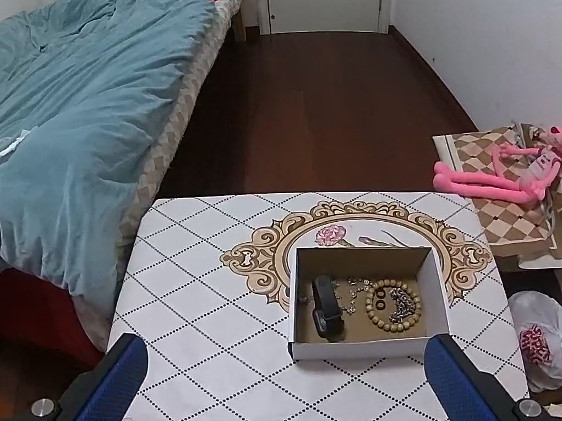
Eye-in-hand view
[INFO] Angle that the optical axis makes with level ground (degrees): 49
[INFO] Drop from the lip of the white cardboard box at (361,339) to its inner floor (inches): 2.7
